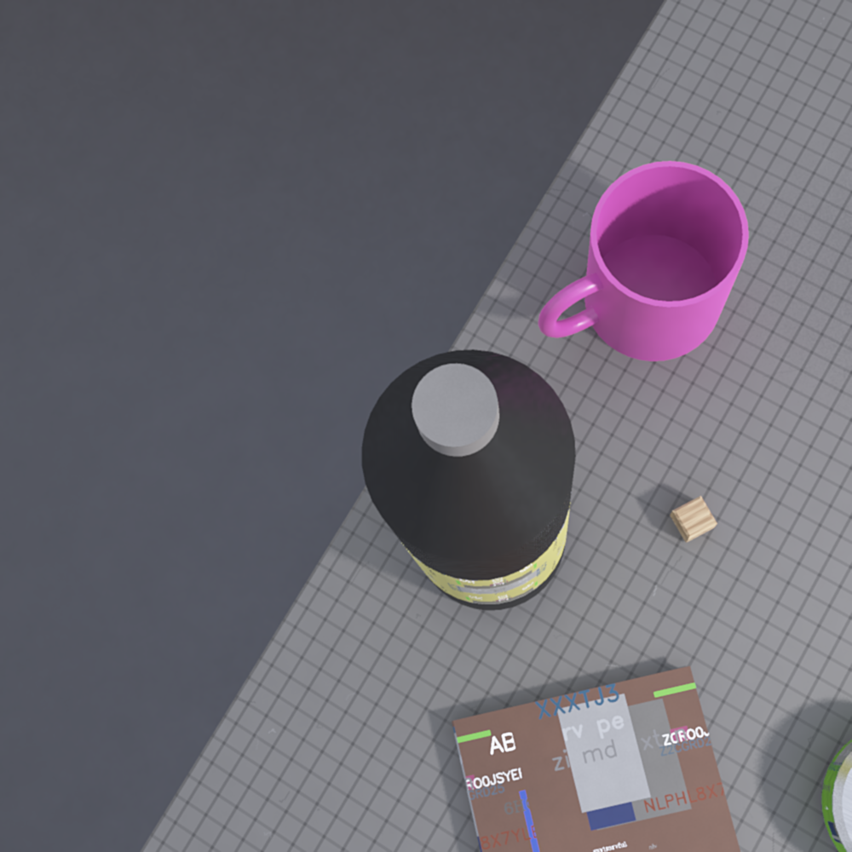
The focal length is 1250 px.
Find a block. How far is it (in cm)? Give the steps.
Pixel: (693, 519)
Edge pixels: (677, 528), (708, 510)
Size in pixels = √((708 - 677)² + (528 - 510)²) = 36 px
True size ≈ 2.0 cm
Depth = focal length · true size / size in pixels = 1250 · 2.0 / 36 = 69.4 cm
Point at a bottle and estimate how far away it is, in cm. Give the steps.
Pixel: (474, 474)
Edge pixels: (362, 465), (570, 491)
Size in pixels = √((570 - 362)² + (491 - 465)²) = 210 px
True size ≈ 8.5 cm
Depth = focal length · true size / size in pixels = 1250 · 8.5 / 210 = 50.6 cm
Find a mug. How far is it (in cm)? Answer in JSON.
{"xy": [657, 257], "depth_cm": 76.4}
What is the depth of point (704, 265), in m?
0.760
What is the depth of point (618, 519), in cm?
73.3
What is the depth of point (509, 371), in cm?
49.9
